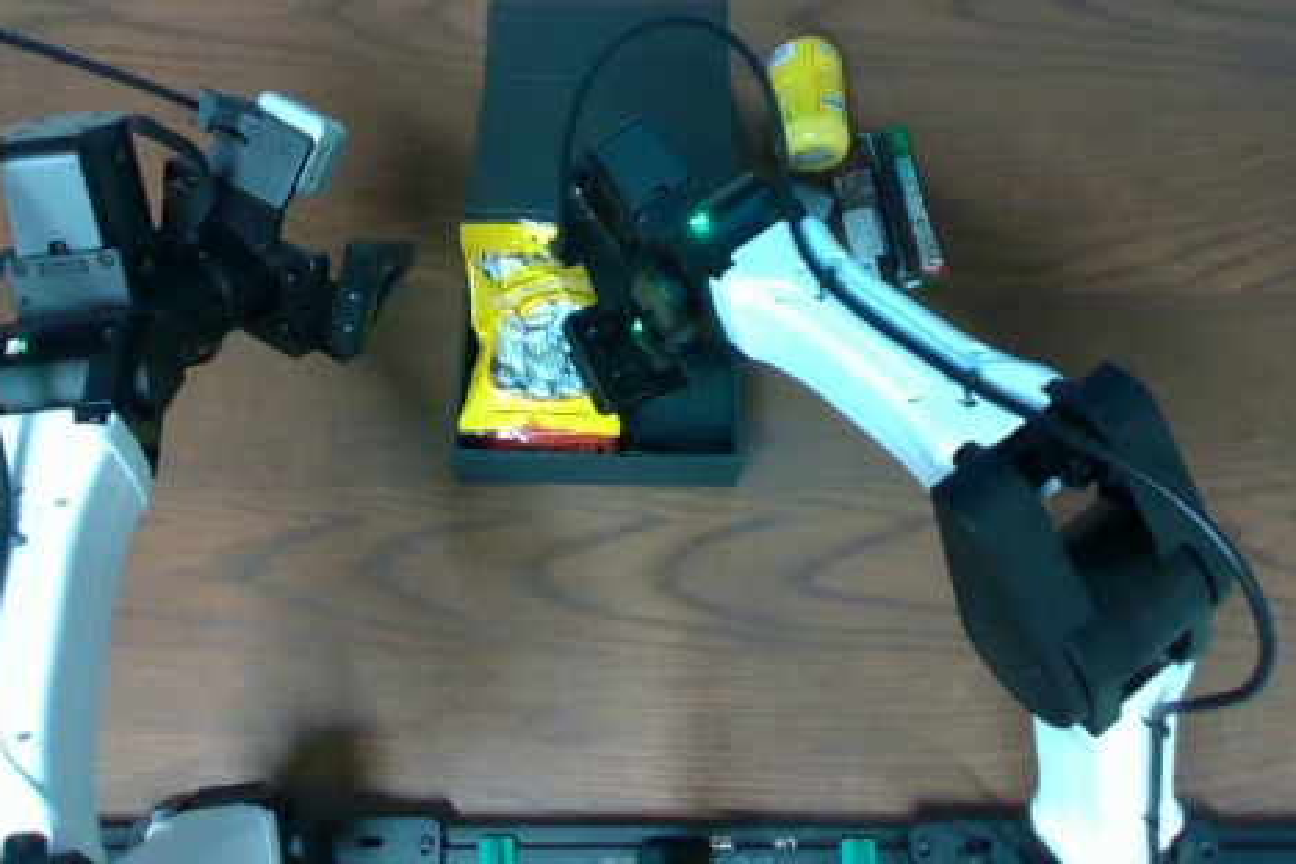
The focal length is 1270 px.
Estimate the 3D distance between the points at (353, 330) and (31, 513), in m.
0.236
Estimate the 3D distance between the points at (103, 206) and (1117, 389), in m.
0.439
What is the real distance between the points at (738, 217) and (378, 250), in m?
0.199
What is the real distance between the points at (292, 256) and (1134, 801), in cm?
49.4
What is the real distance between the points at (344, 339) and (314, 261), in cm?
5.5
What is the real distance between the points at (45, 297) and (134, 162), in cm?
7.4
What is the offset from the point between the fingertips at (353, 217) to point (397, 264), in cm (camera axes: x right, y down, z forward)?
3.1, 3.0, -2.2
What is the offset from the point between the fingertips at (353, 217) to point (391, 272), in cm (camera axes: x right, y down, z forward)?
2.8, 3.5, -2.5
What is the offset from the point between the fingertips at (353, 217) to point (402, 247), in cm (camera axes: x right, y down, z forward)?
3.7, 2.2, -3.7
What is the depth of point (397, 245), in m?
0.719
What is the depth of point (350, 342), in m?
0.690
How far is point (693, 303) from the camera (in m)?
0.640
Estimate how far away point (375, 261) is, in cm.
67.0
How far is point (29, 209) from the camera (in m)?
0.549
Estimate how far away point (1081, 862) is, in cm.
65.2
